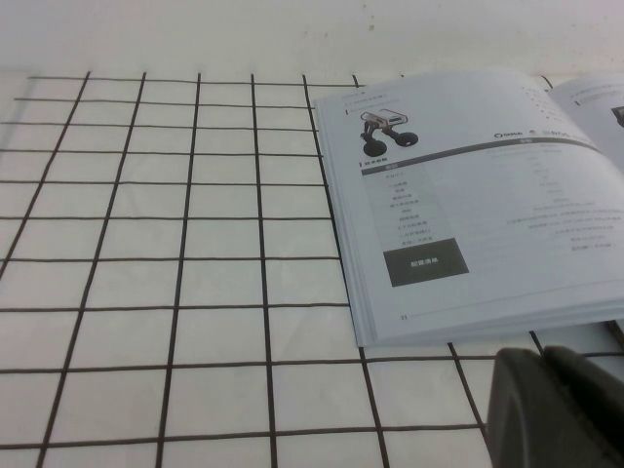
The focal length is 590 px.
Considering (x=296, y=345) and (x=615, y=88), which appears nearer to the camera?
(x=296, y=345)

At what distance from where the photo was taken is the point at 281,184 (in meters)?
0.41

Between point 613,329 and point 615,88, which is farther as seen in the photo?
point 615,88

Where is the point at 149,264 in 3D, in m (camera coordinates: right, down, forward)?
(-0.090, 0.013, 0.335)

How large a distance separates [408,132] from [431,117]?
0.078 ft

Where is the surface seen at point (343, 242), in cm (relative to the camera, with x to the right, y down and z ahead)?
(2.2, 0.0, 36.3)

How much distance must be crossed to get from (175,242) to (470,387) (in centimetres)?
18.4

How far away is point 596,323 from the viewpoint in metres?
0.33

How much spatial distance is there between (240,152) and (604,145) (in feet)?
0.88

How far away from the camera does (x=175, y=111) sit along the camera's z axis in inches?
18.29

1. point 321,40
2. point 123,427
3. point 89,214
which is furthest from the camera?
point 321,40

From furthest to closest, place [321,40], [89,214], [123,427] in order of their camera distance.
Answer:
[321,40] → [89,214] → [123,427]

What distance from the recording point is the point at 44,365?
279 mm

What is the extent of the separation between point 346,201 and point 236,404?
0.546ft

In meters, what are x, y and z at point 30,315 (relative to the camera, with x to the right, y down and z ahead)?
(-0.140, 0.037, 0.300)

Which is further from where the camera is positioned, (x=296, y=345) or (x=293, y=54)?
(x=293, y=54)

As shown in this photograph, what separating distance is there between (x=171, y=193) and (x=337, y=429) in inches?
7.72

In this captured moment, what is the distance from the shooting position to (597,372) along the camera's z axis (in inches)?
3.86

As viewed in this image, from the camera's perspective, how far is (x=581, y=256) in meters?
0.32

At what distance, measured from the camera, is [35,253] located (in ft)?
1.09

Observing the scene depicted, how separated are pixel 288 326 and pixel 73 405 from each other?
0.356ft

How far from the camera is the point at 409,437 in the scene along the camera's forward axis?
26.8 centimetres

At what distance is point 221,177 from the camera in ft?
1.33
